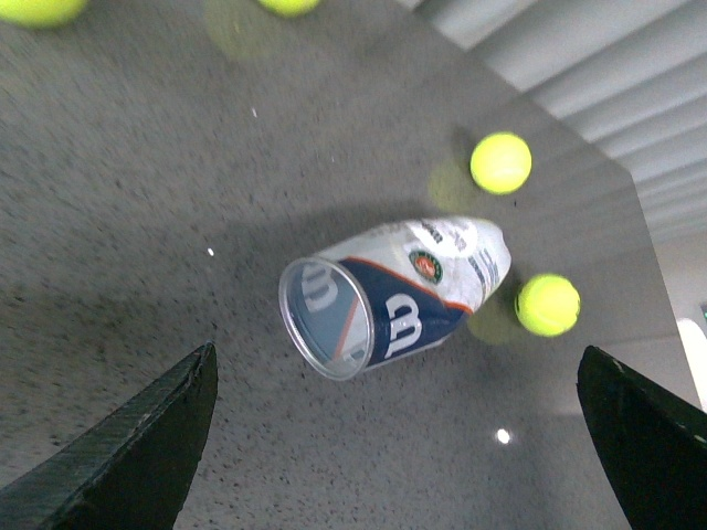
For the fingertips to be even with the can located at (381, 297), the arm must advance 130 millimeters.
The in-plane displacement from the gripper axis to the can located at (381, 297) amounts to 7 millimeters to the right and 67 millimeters down.
